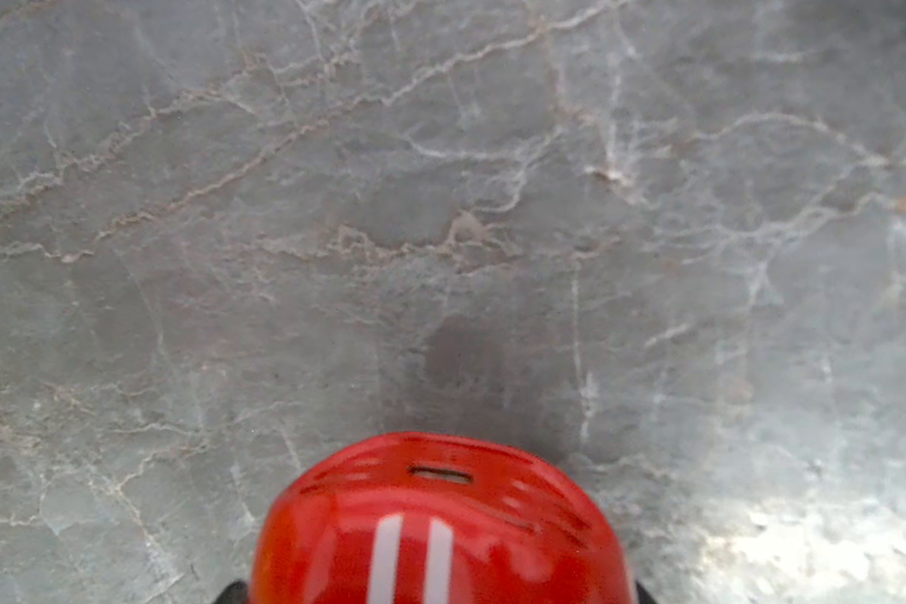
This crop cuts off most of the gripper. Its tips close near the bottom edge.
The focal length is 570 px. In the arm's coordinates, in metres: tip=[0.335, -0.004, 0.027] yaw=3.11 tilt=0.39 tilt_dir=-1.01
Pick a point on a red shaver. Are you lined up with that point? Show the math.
Red shaver: pixel (441, 540)
Going straight down, the gripper lands at: (434, 602)
Offset right in the picture ≈ 0.006 m
Offset up in the picture ≈ 0.025 m
Picture right, in the arm's axes = (cos(yaw), sin(yaw)) = (cos(3.11), sin(3.11)) = (-1.000, 0.032)
Picture up, in the arm's axes = (-sin(yaw), cos(yaw)) = (-0.032, -1.000)
Move = offset right * picture right + offset up * picture up = 0.006 * (-1.000, 0.032) + 0.025 * (-0.032, -1.000) = (-0.007, -0.025) m
Goal = tip + move = (0.335, -0.004) + (-0.007, -0.025) = (0.328, -0.029) m
Length of the move = sqrt((-0.007)^2 + (-0.025)^2) = 0.026 m
Lined up (within 0.02 m)? 0.026 >= 0.02, so no
